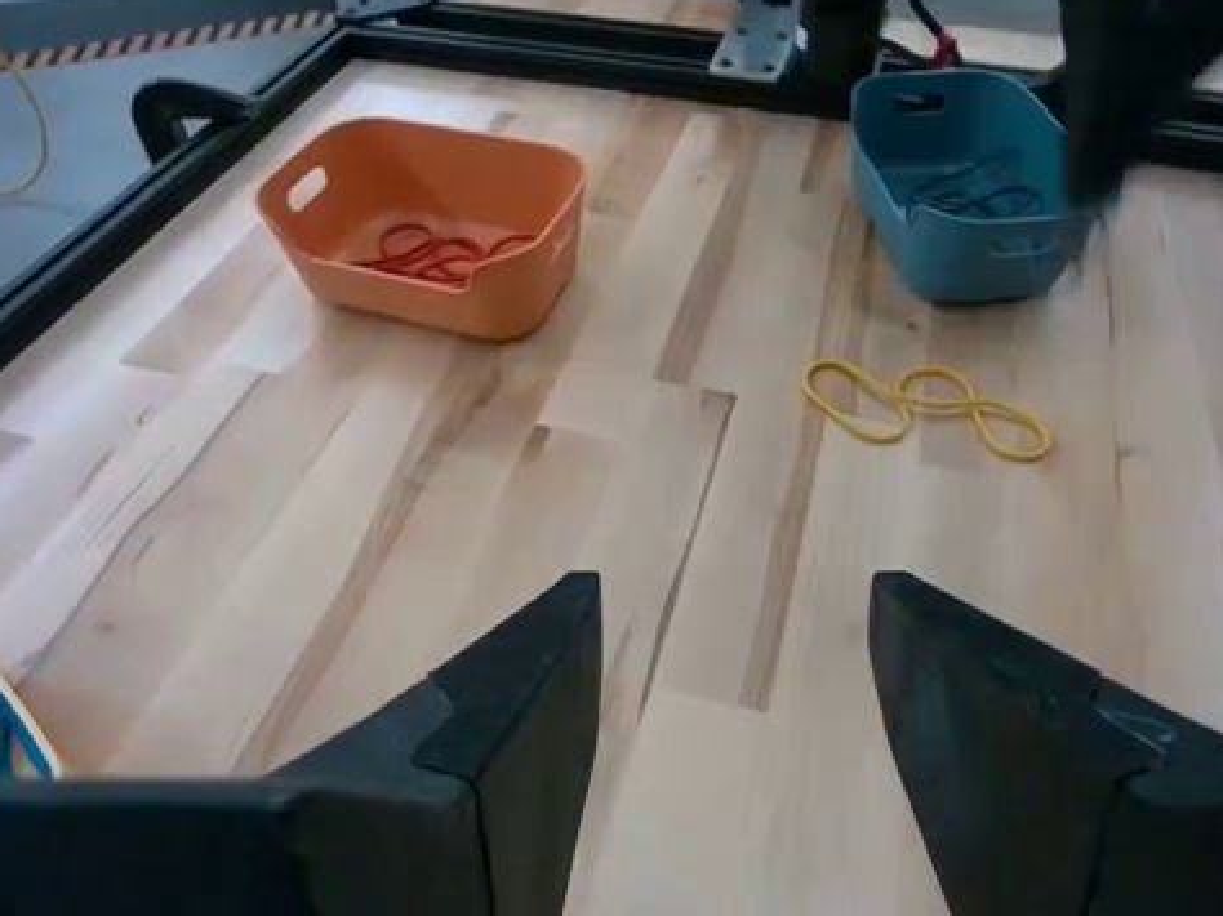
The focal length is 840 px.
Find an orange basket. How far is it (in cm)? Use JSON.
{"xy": [393, 189], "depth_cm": 47.9}
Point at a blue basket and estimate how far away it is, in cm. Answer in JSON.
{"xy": [955, 153], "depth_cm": 52.4}
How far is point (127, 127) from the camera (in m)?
2.27
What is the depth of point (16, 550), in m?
0.35
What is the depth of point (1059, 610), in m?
0.33
